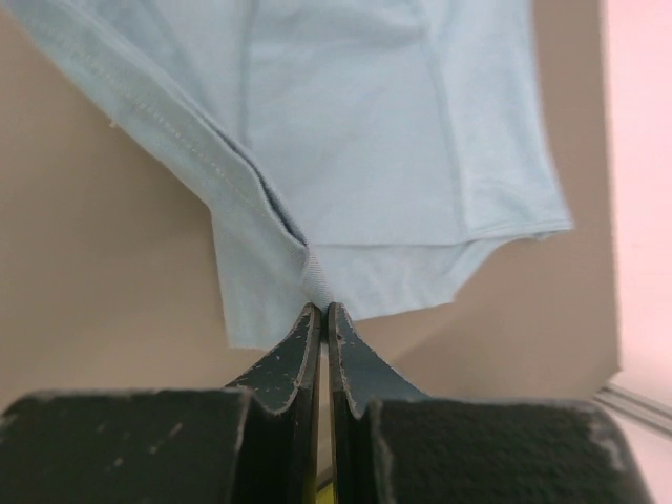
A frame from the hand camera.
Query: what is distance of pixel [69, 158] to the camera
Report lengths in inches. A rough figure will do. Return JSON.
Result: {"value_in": 9}
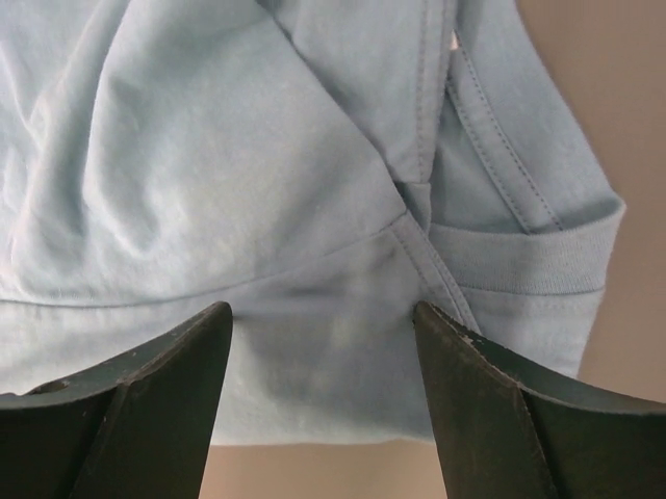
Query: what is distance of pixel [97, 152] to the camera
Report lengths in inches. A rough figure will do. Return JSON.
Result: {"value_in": 6}
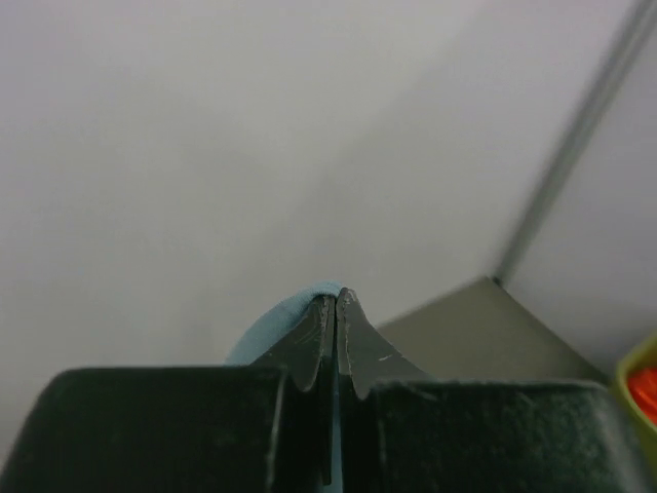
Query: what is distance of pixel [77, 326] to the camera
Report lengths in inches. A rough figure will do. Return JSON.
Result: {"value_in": 16}
